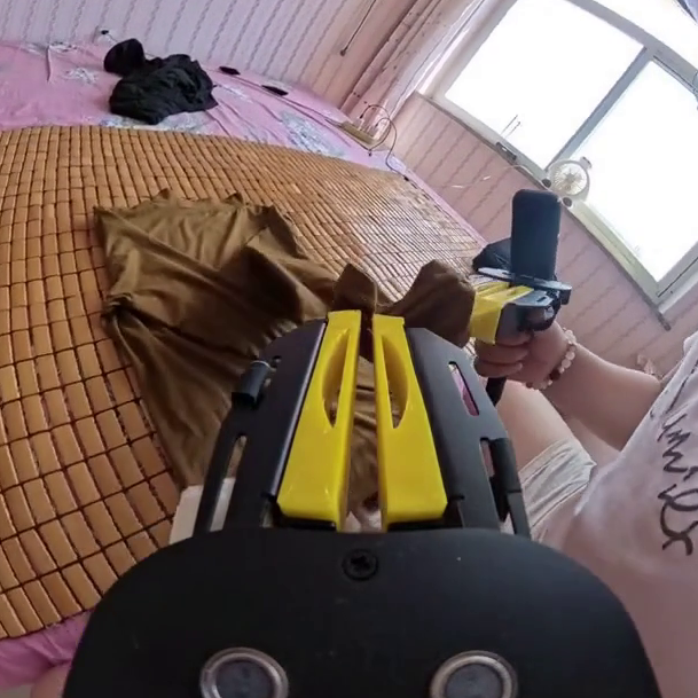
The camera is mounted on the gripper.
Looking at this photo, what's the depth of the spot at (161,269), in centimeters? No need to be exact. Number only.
38
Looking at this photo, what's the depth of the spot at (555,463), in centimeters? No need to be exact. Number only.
37
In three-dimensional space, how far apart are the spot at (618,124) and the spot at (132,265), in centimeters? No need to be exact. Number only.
221
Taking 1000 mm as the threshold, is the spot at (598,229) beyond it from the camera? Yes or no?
Yes.
